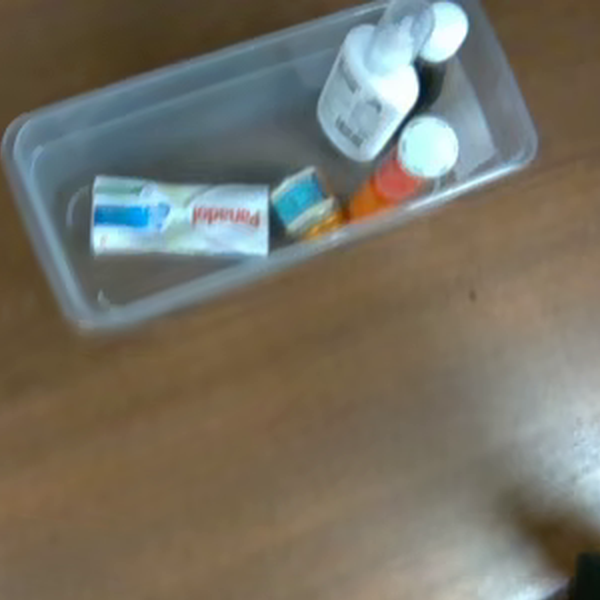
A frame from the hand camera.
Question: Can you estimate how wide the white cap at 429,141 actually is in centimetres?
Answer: 3.4

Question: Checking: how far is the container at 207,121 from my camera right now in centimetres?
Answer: 47.6

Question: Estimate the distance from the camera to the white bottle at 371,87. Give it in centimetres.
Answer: 41.1

